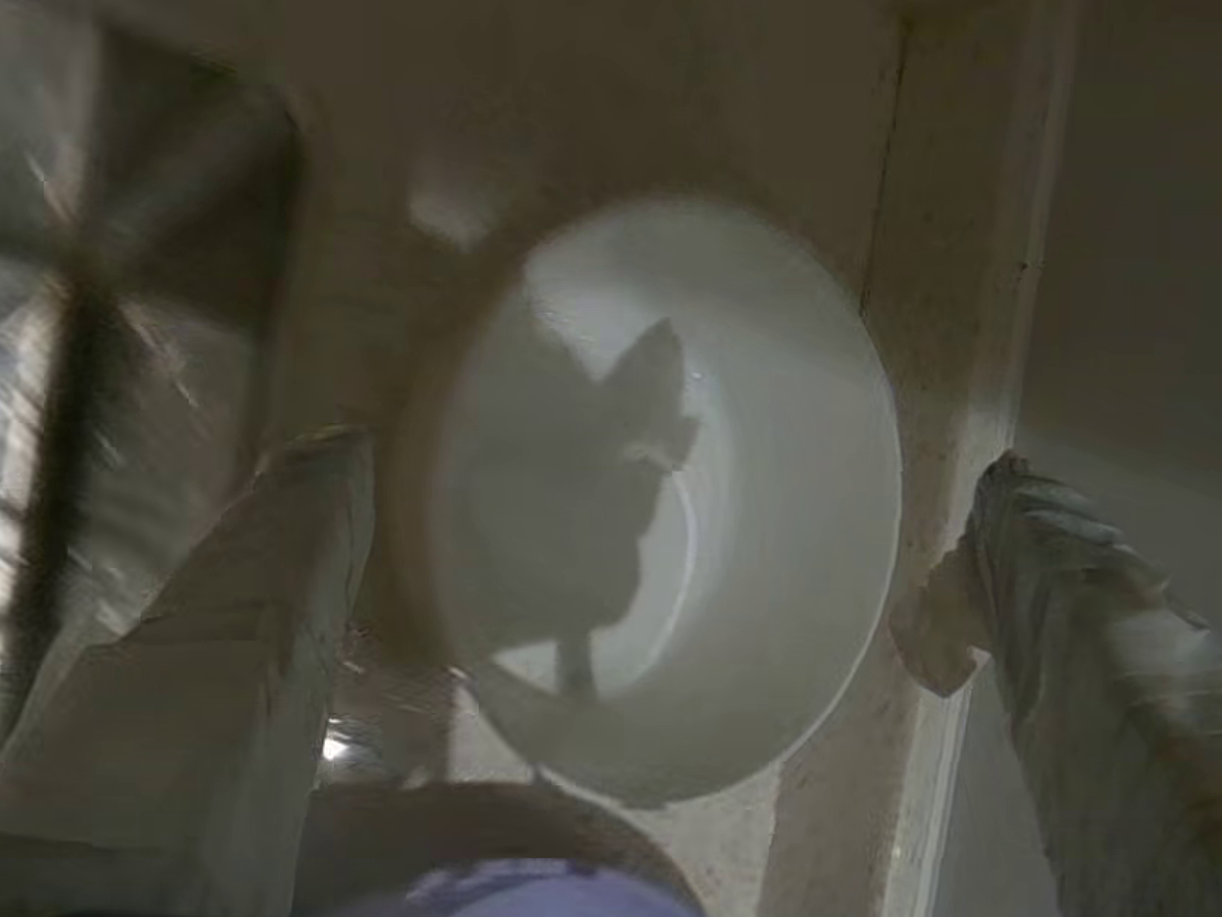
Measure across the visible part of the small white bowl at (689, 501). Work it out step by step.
Real span: about 11.6 cm
Edges: (427, 493), (899, 508)
Apparent span = sqrt((899 - 427)^2 + (508 - 493)^2) = 472 px
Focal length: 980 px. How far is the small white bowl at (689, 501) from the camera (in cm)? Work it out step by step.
Depth = focal length * real span / apparent span = 980 * 11.6 / 472 = 24.1 cm
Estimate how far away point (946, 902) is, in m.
0.269
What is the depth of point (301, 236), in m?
0.208
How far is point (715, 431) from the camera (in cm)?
25.5
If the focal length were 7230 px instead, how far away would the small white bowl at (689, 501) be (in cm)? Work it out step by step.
Depth = focal length * real span / apparent span = 7230 * 11.6 / 472 = 177.7 cm
